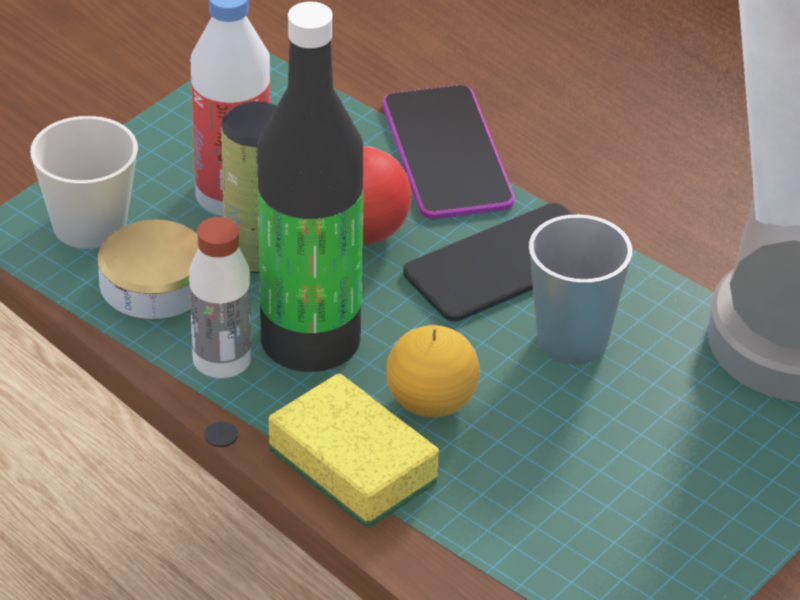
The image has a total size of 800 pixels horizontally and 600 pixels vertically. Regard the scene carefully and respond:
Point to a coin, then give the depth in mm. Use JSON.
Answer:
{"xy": [221, 434], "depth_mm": 1979}

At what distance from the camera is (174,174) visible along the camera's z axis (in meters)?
2.200

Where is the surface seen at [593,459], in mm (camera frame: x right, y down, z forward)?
(140, 116, 1970)

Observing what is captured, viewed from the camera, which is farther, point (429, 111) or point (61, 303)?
point (429, 111)

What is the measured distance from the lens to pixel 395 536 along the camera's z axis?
6.266 ft

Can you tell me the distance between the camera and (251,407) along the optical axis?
2.002m

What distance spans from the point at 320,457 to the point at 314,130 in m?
0.231

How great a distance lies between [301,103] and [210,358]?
23.0cm

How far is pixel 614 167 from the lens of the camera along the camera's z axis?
7.284 feet

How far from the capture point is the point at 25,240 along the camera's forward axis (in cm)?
213.6

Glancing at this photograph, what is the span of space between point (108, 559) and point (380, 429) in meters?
1.057

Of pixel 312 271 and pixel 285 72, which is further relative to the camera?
pixel 285 72

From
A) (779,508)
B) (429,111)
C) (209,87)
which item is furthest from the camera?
(429,111)

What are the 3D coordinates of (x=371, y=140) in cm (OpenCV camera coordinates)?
(-2.3, -13.1, 223.9)

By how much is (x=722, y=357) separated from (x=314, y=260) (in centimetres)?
32.1

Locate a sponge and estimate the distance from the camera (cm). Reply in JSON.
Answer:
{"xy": [353, 450], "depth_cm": 192.2}

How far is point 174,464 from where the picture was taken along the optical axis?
9.982 feet

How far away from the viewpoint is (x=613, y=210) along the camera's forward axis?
2.180m

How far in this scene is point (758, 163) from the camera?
1.933 meters
